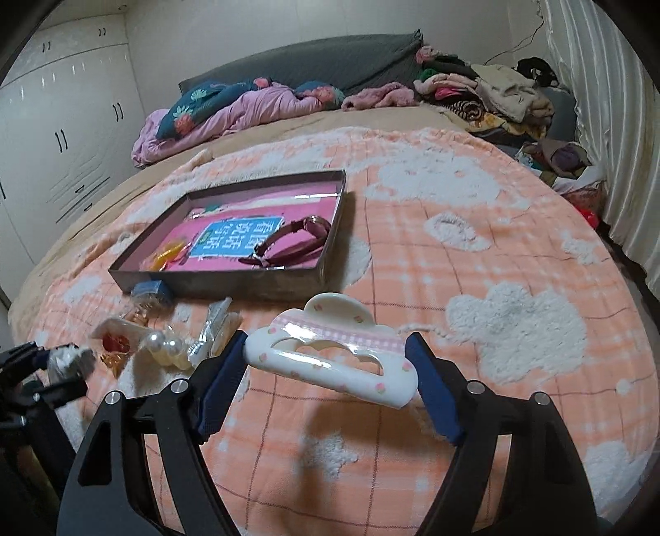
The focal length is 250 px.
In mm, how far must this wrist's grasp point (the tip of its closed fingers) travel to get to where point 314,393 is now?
56

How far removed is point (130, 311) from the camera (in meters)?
0.210

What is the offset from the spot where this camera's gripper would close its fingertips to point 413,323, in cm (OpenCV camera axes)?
(6.4, 0.3, 5.2)

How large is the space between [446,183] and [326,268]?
27.4cm

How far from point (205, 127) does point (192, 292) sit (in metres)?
1.501

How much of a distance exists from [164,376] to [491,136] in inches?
68.01

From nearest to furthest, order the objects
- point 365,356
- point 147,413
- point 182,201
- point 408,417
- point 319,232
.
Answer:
point 147,413, point 365,356, point 408,417, point 319,232, point 182,201

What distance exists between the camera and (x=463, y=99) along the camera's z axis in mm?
1086

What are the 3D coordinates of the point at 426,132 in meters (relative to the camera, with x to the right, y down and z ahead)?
(0.285, -0.401, 0.615)

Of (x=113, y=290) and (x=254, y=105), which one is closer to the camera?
(x=113, y=290)

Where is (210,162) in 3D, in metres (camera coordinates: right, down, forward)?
(-0.403, -0.371, 0.743)

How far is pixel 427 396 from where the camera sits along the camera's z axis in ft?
0.264

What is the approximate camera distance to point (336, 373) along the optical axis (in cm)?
8.8

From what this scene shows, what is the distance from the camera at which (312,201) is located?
36.4 cm

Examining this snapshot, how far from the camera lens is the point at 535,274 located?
0.619 feet

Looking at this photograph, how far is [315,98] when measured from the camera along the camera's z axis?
1267 mm

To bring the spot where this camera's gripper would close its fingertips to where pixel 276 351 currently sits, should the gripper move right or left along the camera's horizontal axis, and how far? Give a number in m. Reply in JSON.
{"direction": "left", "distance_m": 0.022}

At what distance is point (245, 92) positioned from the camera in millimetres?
1310

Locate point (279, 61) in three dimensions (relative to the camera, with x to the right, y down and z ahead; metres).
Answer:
(-0.398, -1.703, 1.505)

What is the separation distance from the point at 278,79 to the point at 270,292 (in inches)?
82.64

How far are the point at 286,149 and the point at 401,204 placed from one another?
1.507 feet

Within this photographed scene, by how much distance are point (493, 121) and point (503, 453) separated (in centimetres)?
165.8

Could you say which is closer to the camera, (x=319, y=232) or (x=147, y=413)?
(x=147, y=413)

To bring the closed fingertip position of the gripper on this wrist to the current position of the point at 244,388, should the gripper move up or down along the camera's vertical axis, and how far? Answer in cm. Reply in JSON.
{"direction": "down", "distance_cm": 5.2}

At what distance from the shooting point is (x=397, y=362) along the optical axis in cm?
9.1

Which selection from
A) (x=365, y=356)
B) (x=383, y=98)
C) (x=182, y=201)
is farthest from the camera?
(x=383, y=98)

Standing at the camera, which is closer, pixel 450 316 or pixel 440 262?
pixel 450 316
